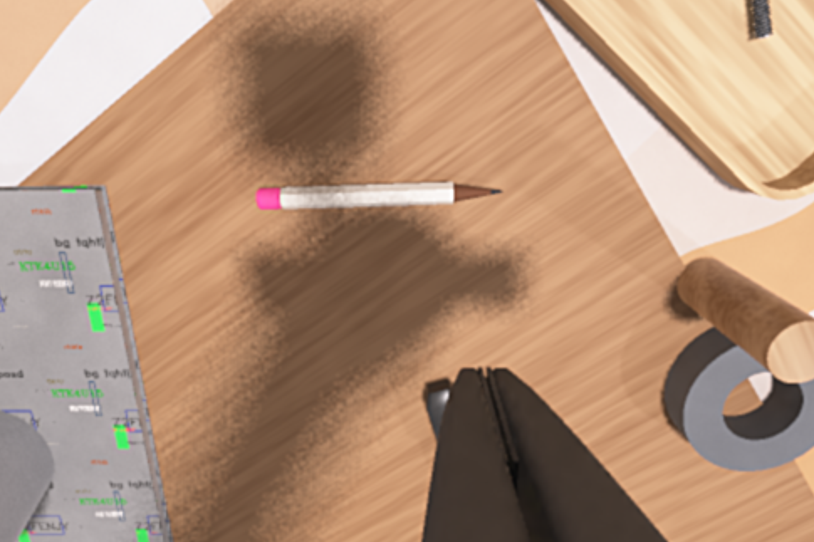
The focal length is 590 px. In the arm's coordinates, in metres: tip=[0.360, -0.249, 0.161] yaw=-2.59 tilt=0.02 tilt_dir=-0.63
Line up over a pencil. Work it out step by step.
Pencil: pixel (368, 195)
Going straight down, the gripper lands at: (444, 231)
Offset right in the image ≈ -0.030 m
Offset up in the image ≈ 0.016 m
Image right, in the arm's axes = (cos(yaw), sin(yaw)) = (cos(-2.59), sin(-2.59)) = (-0.852, -0.524)
Image up, in the arm's axes = (-sin(yaw), cos(yaw)) = (0.524, -0.852)
Move = offset right × image right + offset up × image up = -0.030 × (-0.852, -0.524) + 0.016 × (0.524, -0.852) = (0.034, 0.002) m
Target = tip + move = (0.360, -0.249) + (0.034, 0.002) = (0.394, -0.247) m
Distance to move = √(0.034² + 0.002²) = 0.034 m
Already lined up (within 0.02 m)? 0.034 ≥ 0.02, so no
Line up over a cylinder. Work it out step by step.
Cylinder: pixel (756, 319)
Going straight down, the gripper lands at: (444, 231)
Offset right in the image ≈ 0.098 m
Offset up in the image ≈ -0.014 m
Image right, in the arm's axes = (cos(yaw), sin(yaw)) = (cos(-2.59), sin(-2.59)) = (-0.852, -0.524)
Image up, in the arm's axes = (-sin(yaw), cos(yaw)) = (0.524, -0.852)
Move = offset right × image right + offset up × image up = 0.098 × (-0.852, -0.524) + (-0.014) × (0.524, -0.852) = (-0.091, -0.039) m
Target = tip + move = (0.360, -0.249) + (-0.091, -0.039) = (0.269, -0.288) m
Distance to move = √((-0.091)² + (-0.039)²) = 0.099 m
Already lined up (within 0.02 m)? 0.099 ≥ 0.02, so no
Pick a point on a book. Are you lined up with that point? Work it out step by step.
Book: pixel (78, 401)
Going straight down, the gripper lands at: (444, 231)
Offset right in the image ≈ -0.156 m
Offset up in the image ≈ -0.073 m
Image right, in the arm's axes = (cos(yaw), sin(yaw)) = (cos(-2.59), sin(-2.59)) = (-0.852, -0.524)
Image up, in the arm's axes = (-sin(yaw), cos(yaw)) = (0.524, -0.852)
Move = offset right × image right + offset up × image up = -0.156 × (-0.852, -0.524) + (-0.073) × (0.524, -0.852) = (0.095, 0.144) m
Target = tip + move = (0.360, -0.249) + (0.095, 0.144) = (0.455, -0.105) m
Distance to move = √(0.095² + 0.144²) = 0.173 m
Lined up (within 0.02 m)? 0.173 ≥ 0.02, so no
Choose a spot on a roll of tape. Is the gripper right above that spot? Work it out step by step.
Roll of tape: pixel (752, 430)
Going straight down, the gripper lands at: (444, 231)
Offset right in the image ≈ 0.133 m
Offset up in the image ≈ -0.083 m
Image right, in the arm's axes = (cos(yaw), sin(yaw)) = (cos(-2.59), sin(-2.59)) = (-0.852, -0.524)
Image up, in the arm's axes = (-sin(yaw), cos(yaw)) = (0.524, -0.852)
Move = offset right × image right + offset up × image up = 0.133 × (-0.852, -0.524) + (-0.083) × (0.524, -0.852) = (-0.157, 0.001) m
Target = tip + move = (0.360, -0.249) + (-0.157, 0.001) = (0.203, -0.248) m
Distance to move = √((-0.157)² + 0.001²) = 0.157 m
Lined up (within 0.02 m)? 0.157 ≥ 0.02, so no
